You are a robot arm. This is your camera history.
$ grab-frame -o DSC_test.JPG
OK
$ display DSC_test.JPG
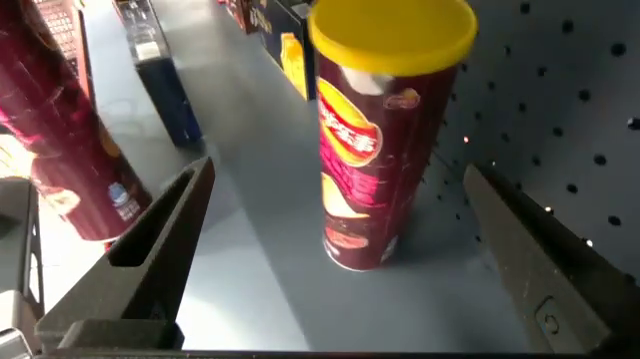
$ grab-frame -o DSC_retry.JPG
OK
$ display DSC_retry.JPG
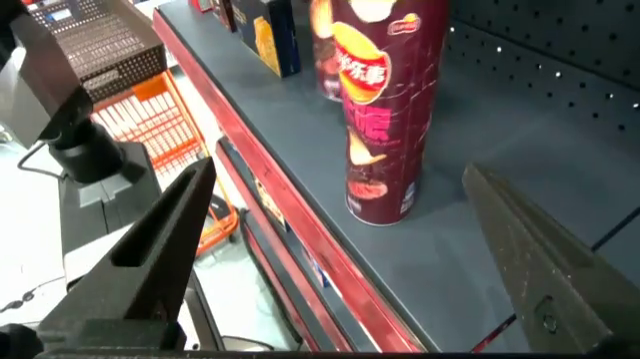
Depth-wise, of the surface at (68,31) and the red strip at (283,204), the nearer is the red strip at (283,204).
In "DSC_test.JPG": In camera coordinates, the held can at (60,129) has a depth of 19.9 centimeters.
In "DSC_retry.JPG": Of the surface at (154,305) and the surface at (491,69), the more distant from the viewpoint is the surface at (491,69).
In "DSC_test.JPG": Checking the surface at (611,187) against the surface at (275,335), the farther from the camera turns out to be the surface at (275,335).
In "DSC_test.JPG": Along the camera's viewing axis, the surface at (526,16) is 18.4 centimeters out.
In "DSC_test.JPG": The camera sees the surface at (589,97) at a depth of 17.3 centimeters.
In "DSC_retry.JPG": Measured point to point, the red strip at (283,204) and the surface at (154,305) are 29.3 centimeters apart.
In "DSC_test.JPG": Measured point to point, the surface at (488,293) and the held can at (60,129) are 33.4 centimeters apart.
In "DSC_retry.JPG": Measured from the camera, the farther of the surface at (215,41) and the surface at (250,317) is the surface at (250,317).
